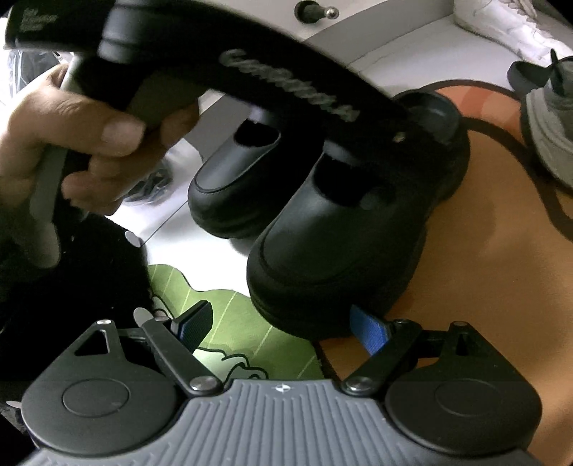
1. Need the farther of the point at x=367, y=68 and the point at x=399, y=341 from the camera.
The point at x=367, y=68, I'd say.
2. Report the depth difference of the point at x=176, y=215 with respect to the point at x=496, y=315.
Just about 23.8 centimetres.
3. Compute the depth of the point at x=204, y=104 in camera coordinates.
The depth is 32.8 centimetres.
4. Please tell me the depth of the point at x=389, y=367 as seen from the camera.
Its depth is about 6.2 centimetres.
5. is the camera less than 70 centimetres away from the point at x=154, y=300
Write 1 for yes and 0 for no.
1
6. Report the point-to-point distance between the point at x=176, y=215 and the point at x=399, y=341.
Close to 38.1 centimetres.
